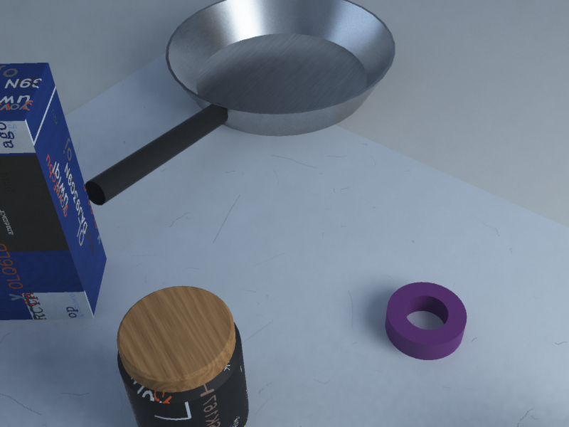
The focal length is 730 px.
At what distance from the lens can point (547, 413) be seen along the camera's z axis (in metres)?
0.499

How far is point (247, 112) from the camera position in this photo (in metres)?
0.679

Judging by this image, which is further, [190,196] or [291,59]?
[291,59]

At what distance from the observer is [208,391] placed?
42.6cm

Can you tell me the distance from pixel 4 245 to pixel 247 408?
0.204 metres

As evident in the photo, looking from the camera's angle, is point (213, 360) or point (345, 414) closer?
point (213, 360)

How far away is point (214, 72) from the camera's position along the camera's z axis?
0.802 meters

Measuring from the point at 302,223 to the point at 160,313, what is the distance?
21.9cm

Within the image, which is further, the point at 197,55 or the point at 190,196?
the point at 197,55

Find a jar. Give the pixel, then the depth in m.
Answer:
[183, 361], 0.419 m

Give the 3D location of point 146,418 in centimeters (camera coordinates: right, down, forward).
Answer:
(-8.5, 12.6, 44.6)

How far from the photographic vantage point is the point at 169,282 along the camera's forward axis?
592 millimetres

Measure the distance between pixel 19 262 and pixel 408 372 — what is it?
0.291m

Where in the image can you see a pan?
(263, 75)

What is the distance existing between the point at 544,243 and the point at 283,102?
0.983ft

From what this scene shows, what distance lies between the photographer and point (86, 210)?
0.555m

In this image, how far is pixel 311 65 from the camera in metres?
0.806

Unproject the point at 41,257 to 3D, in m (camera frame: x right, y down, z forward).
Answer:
(-0.173, 0.031, 0.517)

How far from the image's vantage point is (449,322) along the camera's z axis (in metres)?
0.533
